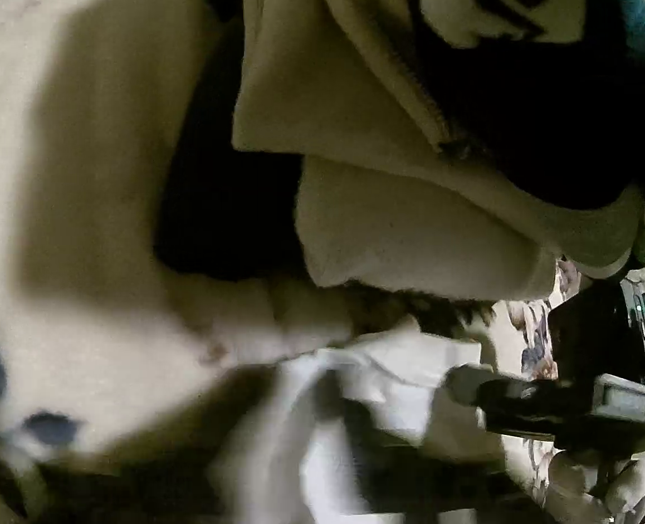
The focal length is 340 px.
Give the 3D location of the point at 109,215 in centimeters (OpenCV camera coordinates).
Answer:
(-7.9, -1.9, 10.9)

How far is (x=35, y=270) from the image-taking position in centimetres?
8.3

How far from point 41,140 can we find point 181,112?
67mm

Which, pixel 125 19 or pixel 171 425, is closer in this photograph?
pixel 171 425

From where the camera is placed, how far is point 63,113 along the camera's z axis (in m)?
0.10

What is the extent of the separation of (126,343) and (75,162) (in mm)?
75

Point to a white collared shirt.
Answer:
(380,375)

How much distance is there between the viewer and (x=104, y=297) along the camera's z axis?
9.8 centimetres

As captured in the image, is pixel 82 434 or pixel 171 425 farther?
pixel 171 425

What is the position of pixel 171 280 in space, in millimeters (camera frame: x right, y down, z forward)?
(-55, 6, 117)

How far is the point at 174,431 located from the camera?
0.315ft

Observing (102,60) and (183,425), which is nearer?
(183,425)

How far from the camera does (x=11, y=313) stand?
72mm

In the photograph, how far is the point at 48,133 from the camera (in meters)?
0.10

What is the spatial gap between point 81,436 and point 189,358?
48 mm

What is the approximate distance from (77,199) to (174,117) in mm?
62

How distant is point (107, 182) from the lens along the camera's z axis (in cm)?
11.2

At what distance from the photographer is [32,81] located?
95 millimetres
